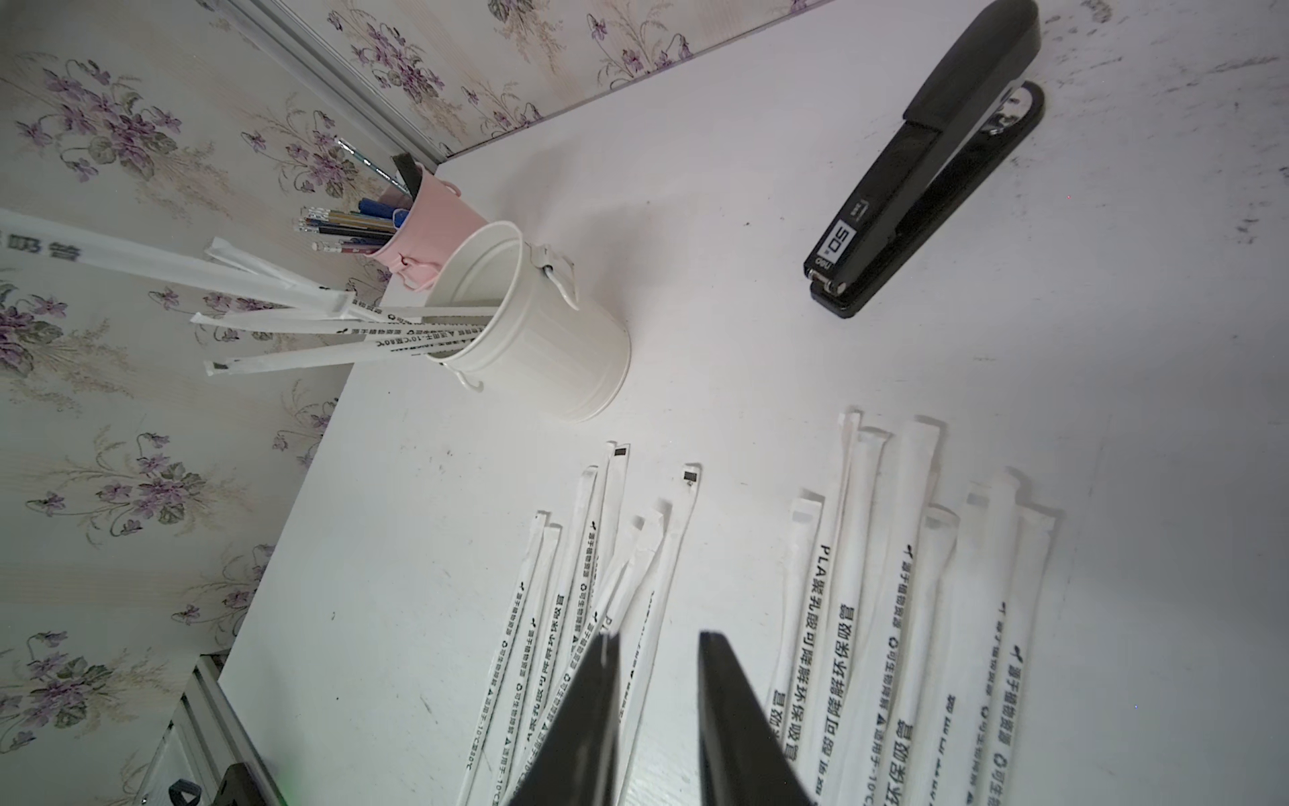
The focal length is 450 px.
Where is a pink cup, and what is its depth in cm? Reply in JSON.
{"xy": [440, 222], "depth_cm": 40.6}
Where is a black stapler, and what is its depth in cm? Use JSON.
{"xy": [973, 113], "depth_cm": 21.9}
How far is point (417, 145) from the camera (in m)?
0.725
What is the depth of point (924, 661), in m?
0.194
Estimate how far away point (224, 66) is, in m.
0.561
